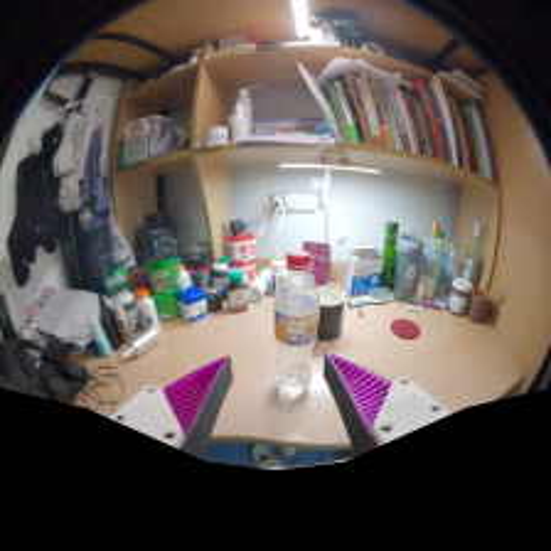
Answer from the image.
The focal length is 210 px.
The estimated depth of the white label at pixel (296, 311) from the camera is 27 centimeters.
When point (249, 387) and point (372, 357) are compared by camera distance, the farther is point (372, 357).
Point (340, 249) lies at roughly 92 centimeters from the camera.
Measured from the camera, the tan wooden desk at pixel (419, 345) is 43 centimeters away.
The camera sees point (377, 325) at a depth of 54 centimeters.
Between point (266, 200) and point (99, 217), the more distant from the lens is point (266, 200).
